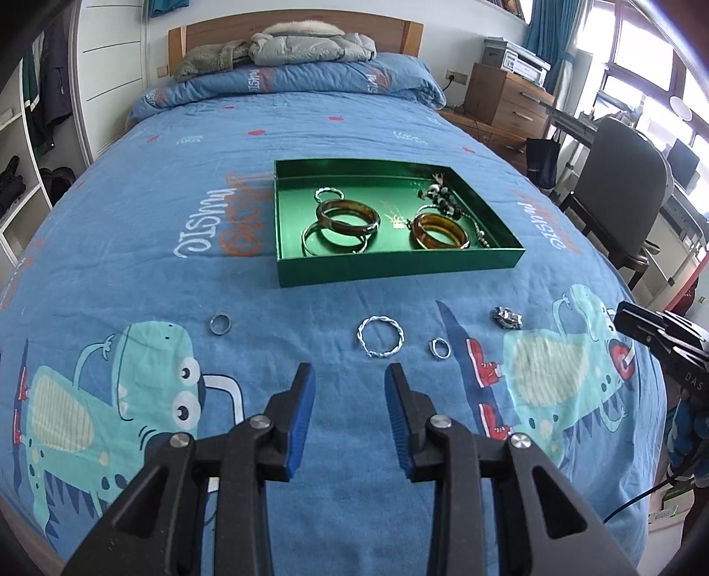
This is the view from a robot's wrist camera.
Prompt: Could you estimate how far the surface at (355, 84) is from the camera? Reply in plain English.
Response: It's about 97.4cm away.

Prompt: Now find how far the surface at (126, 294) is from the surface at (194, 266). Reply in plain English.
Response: They're about 9.1cm apart.

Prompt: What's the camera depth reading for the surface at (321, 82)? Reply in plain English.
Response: The surface at (321, 82) sits about 93.6cm away.

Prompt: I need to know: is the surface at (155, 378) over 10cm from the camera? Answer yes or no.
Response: yes

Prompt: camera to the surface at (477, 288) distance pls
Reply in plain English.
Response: I'd estimate 28.3cm.

